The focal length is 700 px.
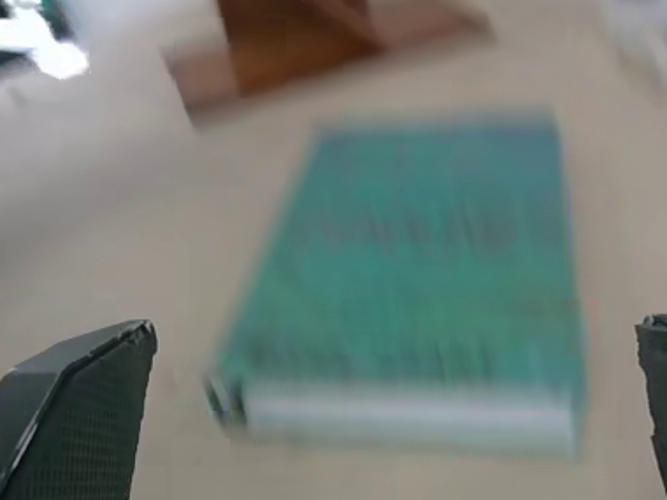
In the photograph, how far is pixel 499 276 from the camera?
9.97 inches

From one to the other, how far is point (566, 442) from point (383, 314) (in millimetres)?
75

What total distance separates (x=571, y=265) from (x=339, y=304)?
0.286 ft

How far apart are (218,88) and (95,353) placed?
16.21 inches

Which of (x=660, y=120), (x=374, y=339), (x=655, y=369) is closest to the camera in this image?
(x=655, y=369)

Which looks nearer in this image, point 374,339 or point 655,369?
point 655,369

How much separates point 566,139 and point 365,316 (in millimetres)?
168

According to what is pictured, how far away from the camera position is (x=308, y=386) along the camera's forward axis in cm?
23.3

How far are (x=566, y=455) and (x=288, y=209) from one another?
15.8 cm

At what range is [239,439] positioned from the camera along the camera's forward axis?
241mm

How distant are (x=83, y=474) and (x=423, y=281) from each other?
0.193 metres

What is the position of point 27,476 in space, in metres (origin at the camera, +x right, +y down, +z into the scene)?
(-0.028, 0.021, 0.063)

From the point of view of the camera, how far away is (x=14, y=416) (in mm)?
67

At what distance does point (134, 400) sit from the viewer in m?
0.094

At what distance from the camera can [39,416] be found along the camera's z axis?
0.219 feet

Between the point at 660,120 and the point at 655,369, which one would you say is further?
the point at 660,120

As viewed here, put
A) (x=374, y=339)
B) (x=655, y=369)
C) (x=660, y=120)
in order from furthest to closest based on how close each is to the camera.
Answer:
(x=660, y=120) > (x=374, y=339) > (x=655, y=369)

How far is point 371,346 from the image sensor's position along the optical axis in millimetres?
237

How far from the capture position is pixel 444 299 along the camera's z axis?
0.248 metres

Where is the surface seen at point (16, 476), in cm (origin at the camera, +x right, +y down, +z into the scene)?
(-2.9, 2.1, 6.1)

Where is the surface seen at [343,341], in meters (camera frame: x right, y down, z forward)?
(0.004, 0.032, 0.242)

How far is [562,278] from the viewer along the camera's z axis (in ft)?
0.817
